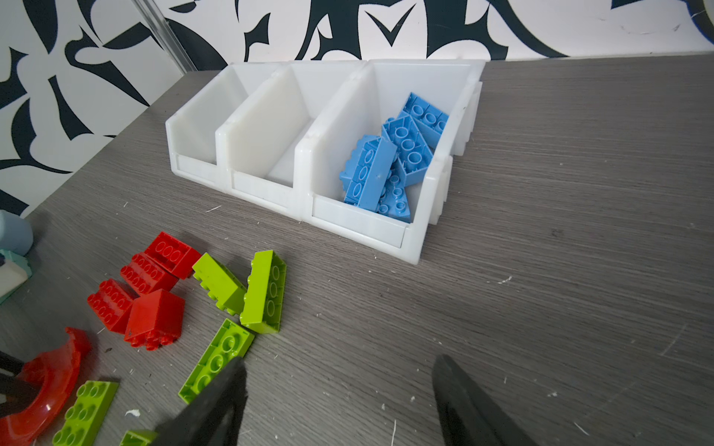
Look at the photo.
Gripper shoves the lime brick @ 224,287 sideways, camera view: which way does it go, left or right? Left.
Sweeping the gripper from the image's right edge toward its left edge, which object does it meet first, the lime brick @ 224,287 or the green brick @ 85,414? The lime brick.
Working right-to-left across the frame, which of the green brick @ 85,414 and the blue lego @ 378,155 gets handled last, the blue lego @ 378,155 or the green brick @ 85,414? The green brick.
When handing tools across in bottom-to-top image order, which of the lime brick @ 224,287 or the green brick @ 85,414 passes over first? The green brick.
